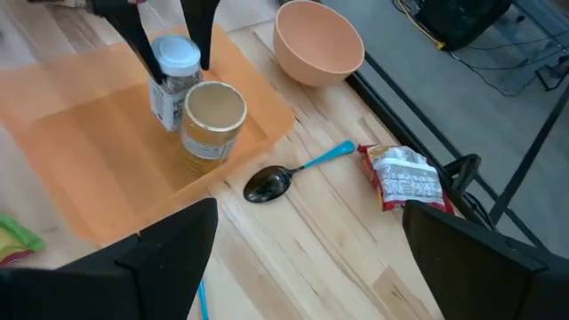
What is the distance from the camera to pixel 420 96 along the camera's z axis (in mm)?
2123

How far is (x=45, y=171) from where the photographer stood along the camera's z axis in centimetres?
30.2

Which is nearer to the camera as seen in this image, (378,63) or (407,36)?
(378,63)

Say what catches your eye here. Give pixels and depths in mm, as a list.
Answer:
- tan-lidded jar (212, 117): 270 mm
- white cap (175, 55): 270 mm

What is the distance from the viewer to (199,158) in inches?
12.15

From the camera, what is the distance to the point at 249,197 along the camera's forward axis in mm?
365

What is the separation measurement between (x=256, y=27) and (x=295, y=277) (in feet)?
1.370

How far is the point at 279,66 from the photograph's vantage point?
0.489 metres

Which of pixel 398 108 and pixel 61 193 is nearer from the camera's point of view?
pixel 61 193

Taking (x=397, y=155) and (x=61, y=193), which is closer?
(x=61, y=193)

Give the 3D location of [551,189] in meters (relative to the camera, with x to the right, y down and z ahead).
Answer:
(2.009, 0.217, 2.157)

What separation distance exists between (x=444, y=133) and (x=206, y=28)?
2124 mm

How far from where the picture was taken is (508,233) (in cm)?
179.1

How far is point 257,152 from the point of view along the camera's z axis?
14.66 inches

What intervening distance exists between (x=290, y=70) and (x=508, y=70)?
10.514ft

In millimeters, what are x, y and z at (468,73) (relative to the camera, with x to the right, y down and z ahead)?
(1611, -762, 2503)

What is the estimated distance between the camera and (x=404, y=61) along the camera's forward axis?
2258 mm

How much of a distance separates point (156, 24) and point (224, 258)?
0.359 m
